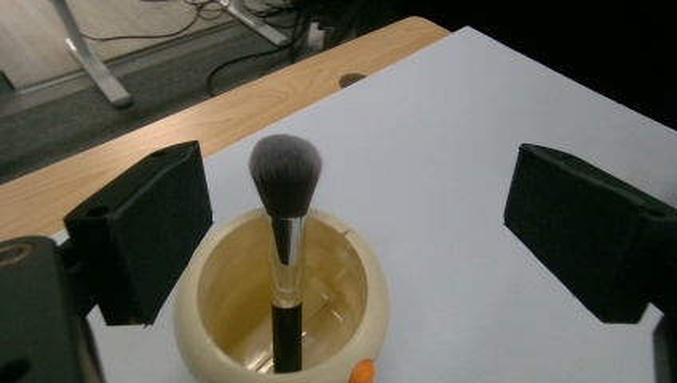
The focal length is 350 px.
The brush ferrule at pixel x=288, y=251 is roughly 1.7 cm across.
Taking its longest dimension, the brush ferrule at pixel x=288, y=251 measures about 4.3 cm.
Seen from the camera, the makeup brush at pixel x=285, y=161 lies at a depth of 15.6 cm.
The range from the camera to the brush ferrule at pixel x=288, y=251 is 16.5 cm.
